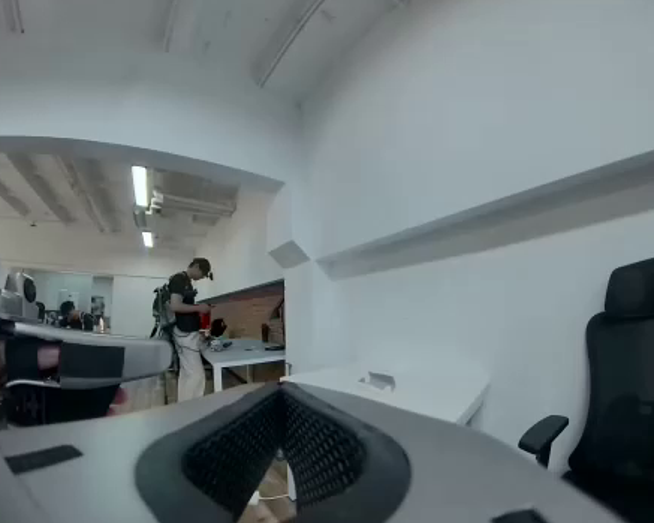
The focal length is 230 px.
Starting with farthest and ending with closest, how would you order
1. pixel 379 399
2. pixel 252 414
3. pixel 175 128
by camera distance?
pixel 175 128, pixel 379 399, pixel 252 414

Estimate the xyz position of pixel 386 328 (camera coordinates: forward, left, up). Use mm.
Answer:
(1330, -365, -400)

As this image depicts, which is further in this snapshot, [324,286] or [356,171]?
[324,286]

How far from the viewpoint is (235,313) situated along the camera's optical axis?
3344mm

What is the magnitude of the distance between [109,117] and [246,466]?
6.632 ft

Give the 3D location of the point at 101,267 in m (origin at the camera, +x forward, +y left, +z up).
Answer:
(4.124, 5.808, -0.118)

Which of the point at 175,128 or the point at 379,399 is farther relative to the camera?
the point at 175,128

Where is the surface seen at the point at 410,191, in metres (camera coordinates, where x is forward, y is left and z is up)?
(1.120, -0.430, 0.355)

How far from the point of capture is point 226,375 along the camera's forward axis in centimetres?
329.5

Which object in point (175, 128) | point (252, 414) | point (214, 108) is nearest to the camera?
point (252, 414)

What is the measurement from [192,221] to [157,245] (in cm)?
193.2

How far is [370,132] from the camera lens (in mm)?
1342

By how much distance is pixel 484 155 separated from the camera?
84.6 cm

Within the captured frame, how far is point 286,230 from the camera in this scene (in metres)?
1.675

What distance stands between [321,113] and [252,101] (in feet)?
2.090

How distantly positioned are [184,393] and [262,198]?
235.6cm

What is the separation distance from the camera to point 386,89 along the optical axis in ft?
4.084

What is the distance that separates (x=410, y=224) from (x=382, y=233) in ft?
0.564

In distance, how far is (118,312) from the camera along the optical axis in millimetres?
4172

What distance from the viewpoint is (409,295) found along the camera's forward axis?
125.1 cm

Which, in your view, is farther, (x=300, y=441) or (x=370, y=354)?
(x=370, y=354)

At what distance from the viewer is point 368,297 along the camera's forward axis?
1.461 meters

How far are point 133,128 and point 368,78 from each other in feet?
5.488
